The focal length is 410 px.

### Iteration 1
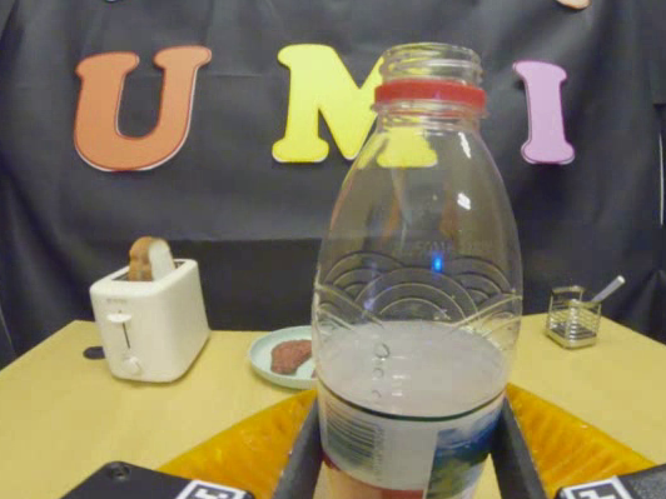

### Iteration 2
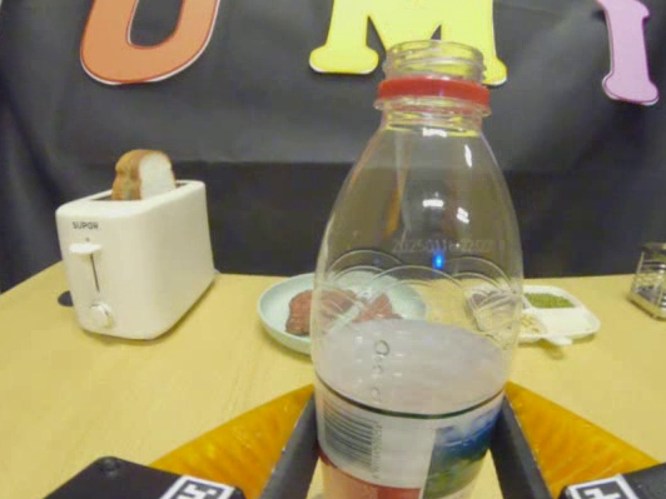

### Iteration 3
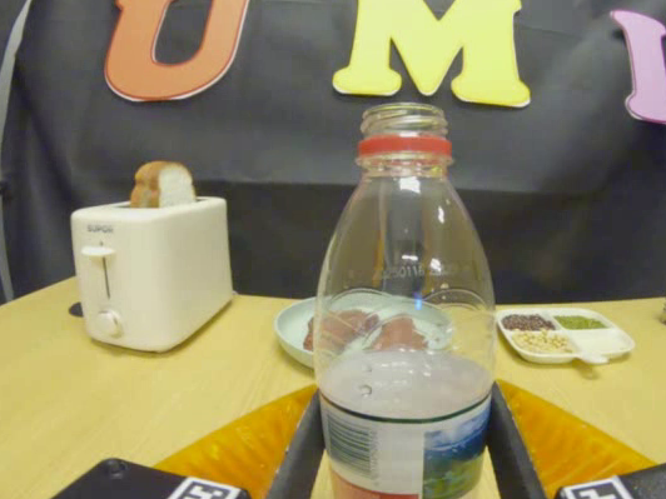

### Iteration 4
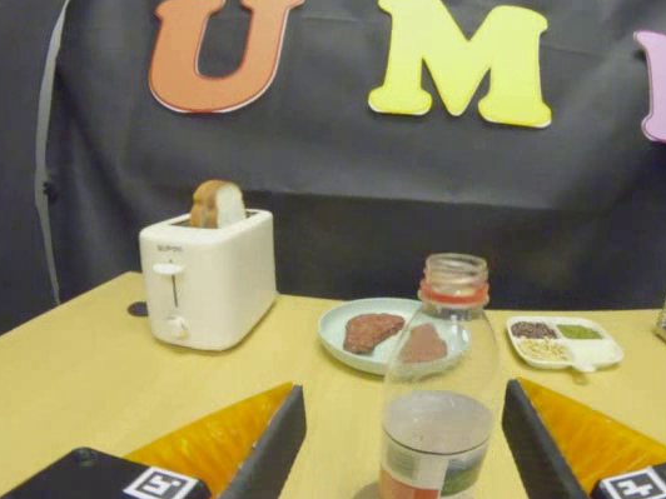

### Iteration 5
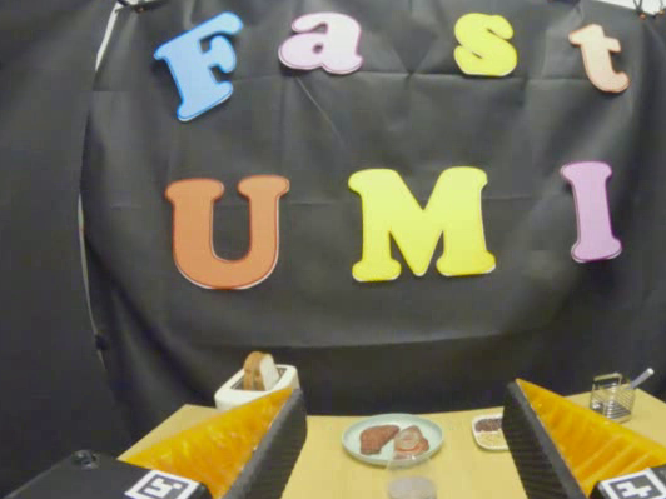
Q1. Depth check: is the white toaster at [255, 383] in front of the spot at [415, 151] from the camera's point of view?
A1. yes

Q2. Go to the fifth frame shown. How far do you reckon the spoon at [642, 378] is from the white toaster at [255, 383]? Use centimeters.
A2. Around 77.8 cm, point to point.

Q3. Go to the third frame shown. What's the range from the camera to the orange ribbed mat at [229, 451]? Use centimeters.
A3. That's 10.1 cm.

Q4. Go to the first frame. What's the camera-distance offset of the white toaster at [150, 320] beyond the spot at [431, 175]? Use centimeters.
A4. 42.2 cm behind.

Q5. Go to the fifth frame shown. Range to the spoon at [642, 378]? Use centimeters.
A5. The spoon at [642, 378] sits about 61.7 cm away.

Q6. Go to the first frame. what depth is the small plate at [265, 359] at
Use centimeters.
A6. I'd estimate 63.7 cm.

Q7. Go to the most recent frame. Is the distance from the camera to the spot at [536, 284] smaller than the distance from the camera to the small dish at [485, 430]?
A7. no

